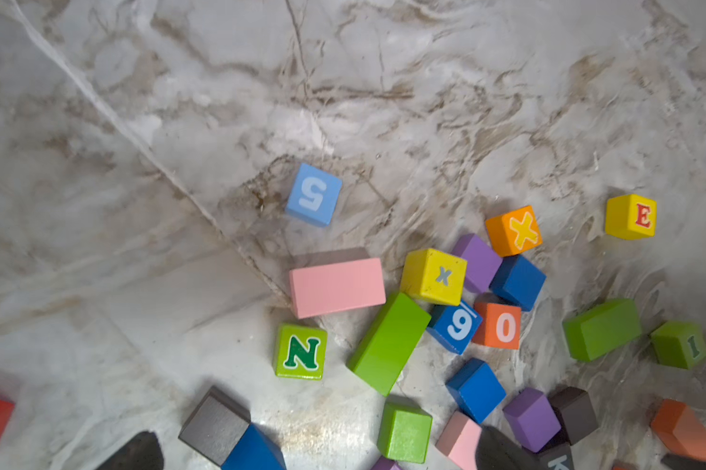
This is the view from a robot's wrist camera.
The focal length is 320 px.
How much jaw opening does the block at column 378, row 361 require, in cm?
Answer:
3.2 cm
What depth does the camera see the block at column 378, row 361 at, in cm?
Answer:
21.0 cm
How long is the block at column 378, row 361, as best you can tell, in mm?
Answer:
59 mm
